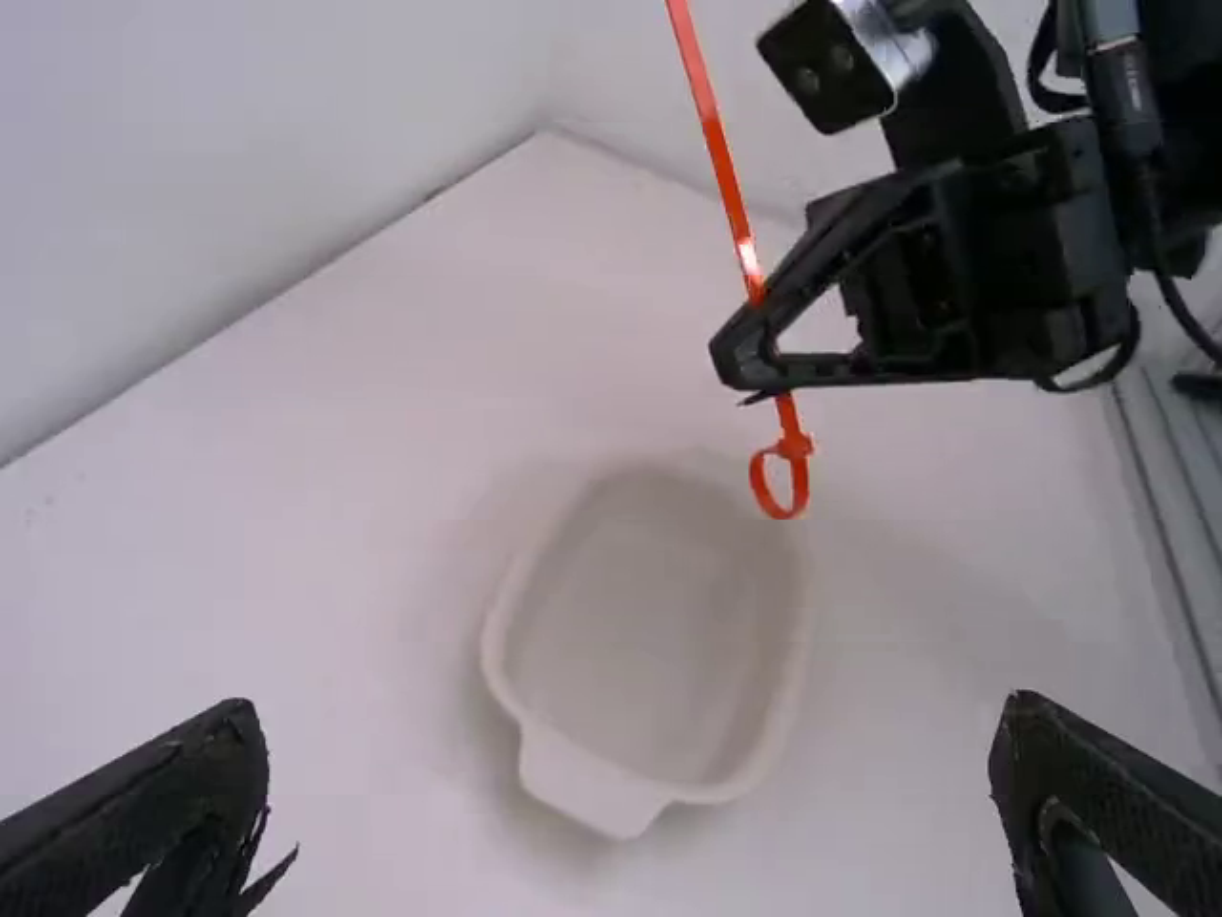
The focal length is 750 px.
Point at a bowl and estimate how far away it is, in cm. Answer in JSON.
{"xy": [573, 763], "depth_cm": 29.7}
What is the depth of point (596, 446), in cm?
50.0
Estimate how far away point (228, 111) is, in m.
0.440
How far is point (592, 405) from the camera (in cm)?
53.0
